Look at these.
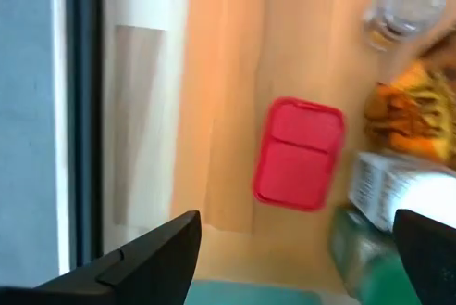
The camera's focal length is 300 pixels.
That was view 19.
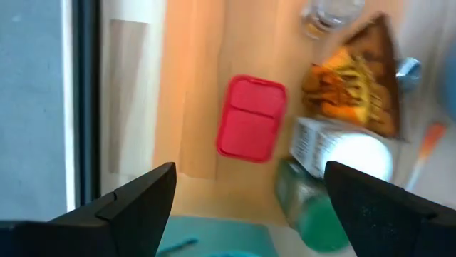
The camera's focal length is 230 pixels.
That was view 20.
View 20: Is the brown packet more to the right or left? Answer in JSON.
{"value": "right"}
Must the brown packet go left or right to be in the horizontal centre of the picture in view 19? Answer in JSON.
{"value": "left"}
